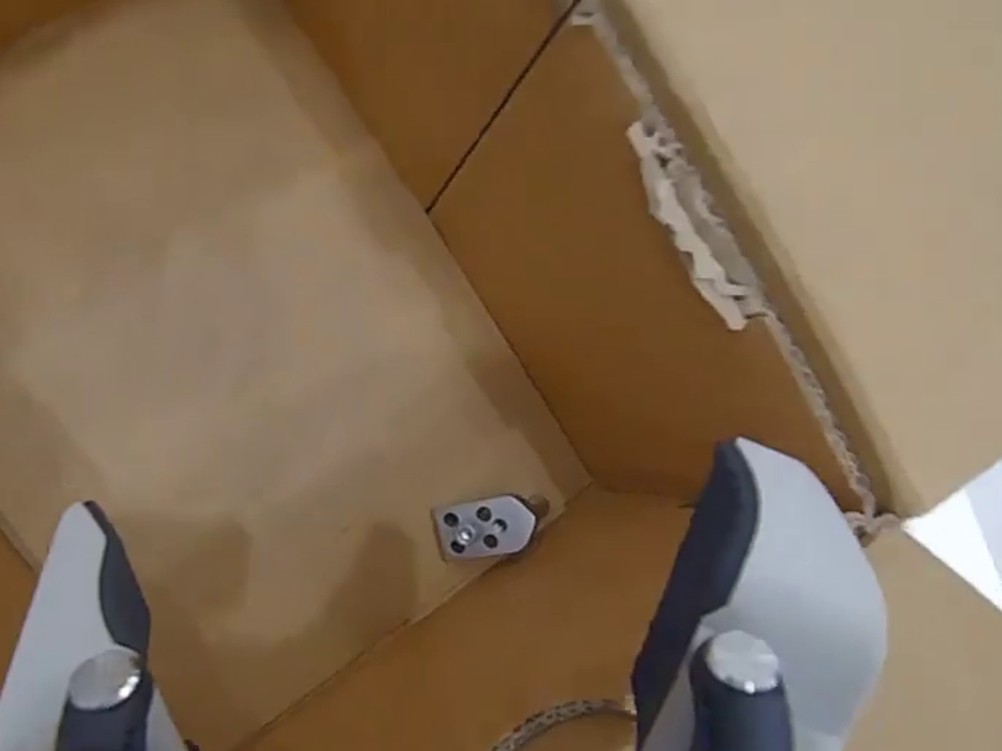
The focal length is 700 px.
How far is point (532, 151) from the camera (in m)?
0.208
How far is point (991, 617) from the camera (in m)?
0.162
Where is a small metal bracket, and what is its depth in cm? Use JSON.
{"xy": [497, 525], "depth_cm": 29.6}
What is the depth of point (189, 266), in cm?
28.5
